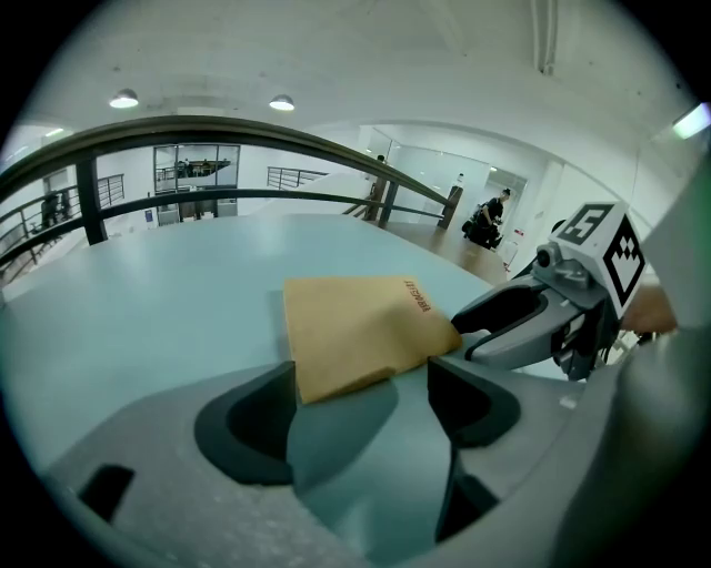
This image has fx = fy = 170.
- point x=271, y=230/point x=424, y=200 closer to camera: Point x=271, y=230
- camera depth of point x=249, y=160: 209 in
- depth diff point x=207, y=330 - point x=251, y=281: -3 in
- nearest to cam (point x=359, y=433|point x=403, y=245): Point x=359, y=433
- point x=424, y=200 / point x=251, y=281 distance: 189 in
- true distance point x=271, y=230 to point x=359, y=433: 16 in
